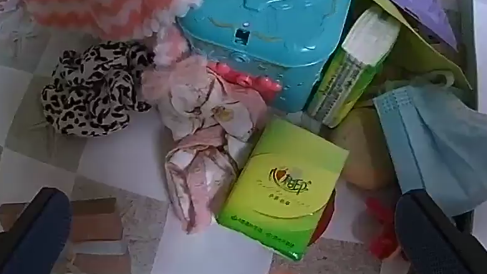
Q1. Suppose someone at the camera is told the leopard scrunchie is rightward of the blue face mask. Were they told the truth?
A1. no

Q2. With the photo rotated by one half turn, is the blue face mask to the left or right of the leopard scrunchie?
A2. left

